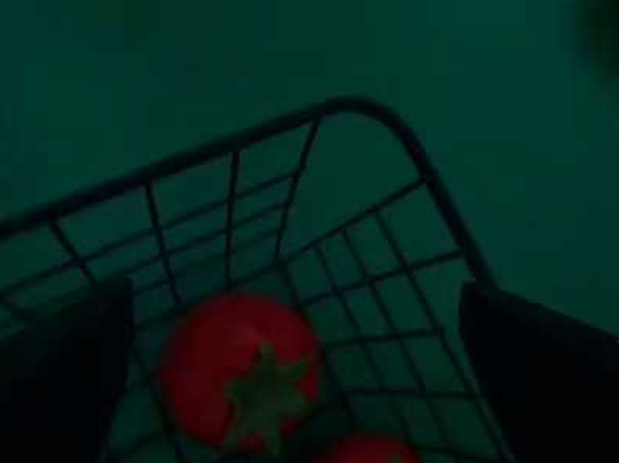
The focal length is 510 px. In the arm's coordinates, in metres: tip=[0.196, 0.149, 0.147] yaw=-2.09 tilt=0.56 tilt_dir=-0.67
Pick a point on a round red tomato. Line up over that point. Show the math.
Round red tomato: at (241, 358)
Going straight down, the gripper lands at: (254, 305)
Offset right in the image ≈ -0.006 m
Offset up in the image ≈ -0.020 m
Image right, in the arm's axes = (cos(yaw), sin(yaw)) = (cos(-2.09), sin(-2.09)) = (-0.496, -0.868)
Image up, in the arm's axes = (-sin(yaw), cos(yaw)) = (0.868, -0.496)
Move = offset right × image right + offset up × image up = -0.006 × (-0.496, -0.868) + (-0.020) × (0.868, -0.496) = (-0.014, 0.015) m
Target = tip + move = (0.196, 0.149) + (-0.014, 0.015) = (0.182, 0.164) m
Distance to move = √((-0.014)² + 0.015²) = 0.021 m
Lined up to begin with (within 0.02 m)? 0.021 ≥ 0.02, so no
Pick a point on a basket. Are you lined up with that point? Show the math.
Basket: at (304, 215)
Going straight down, the gripper lands at: (254, 305)
Offset right in the image ≈ 0.033 m
Offset up in the image ≈ 0.049 m
Image right, in the arm's axes = (cos(yaw), sin(yaw)) = (cos(-2.09), sin(-2.09)) = (-0.496, -0.868)
Image up, in the arm's axes = (-sin(yaw), cos(yaw)) = (0.868, -0.496)
Move = offset right × image right + offset up × image up = 0.033 × (-0.496, -0.868) + 0.049 × (0.868, -0.496) = (0.026, -0.053) m
Target = tip + move = (0.196, 0.149) + (0.026, -0.053) = (0.222, 0.096) m
Distance to move = √(0.026² + (-0.053)²) = 0.059 m
Lined up (within 0.02 m)? 0.059 ≥ 0.02, so no
